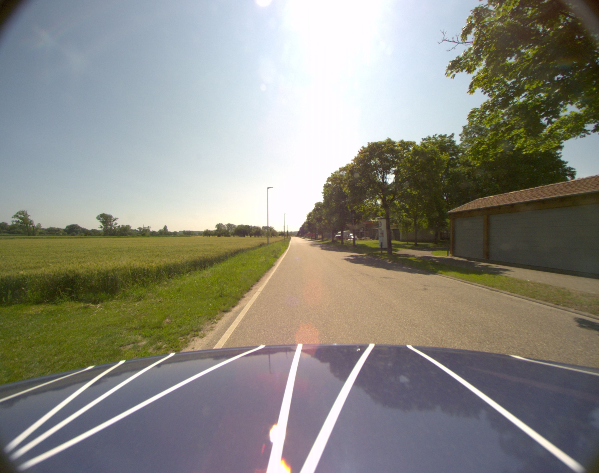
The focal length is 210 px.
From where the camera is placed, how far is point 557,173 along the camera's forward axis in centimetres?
2797

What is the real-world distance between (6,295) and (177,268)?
3795 mm

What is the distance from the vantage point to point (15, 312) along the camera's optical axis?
492 centimetres

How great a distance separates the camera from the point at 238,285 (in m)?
6.69

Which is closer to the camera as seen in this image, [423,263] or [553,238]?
[553,238]

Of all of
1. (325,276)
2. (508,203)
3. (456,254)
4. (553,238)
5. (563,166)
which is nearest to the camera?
(325,276)

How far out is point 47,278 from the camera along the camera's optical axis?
5572 mm

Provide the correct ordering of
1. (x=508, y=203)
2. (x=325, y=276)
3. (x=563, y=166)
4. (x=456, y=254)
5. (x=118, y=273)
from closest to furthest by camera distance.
(x=118, y=273) → (x=325, y=276) → (x=508, y=203) → (x=456, y=254) → (x=563, y=166)

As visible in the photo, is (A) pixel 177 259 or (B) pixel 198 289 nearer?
(B) pixel 198 289

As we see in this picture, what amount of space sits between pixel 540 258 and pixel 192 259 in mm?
15964

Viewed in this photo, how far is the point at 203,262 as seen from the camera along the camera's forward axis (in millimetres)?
9991

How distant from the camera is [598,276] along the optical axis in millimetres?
7689

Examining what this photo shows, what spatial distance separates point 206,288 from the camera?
639 cm

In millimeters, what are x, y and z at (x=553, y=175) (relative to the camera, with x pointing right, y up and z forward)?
(33717, 8063, 28151)

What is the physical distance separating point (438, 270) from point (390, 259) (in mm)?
3909

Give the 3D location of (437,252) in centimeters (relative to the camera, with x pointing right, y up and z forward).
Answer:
(1267, -145, 1940)

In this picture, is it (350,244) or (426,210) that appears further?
(350,244)

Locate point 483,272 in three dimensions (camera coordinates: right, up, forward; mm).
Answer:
(8437, -1658, 9712)

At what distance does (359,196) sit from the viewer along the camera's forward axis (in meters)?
15.2

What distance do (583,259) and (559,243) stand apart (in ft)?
3.17

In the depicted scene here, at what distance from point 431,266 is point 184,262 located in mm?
12185

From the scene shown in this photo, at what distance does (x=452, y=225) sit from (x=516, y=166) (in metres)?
16.8

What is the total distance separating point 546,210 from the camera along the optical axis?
9.25 metres
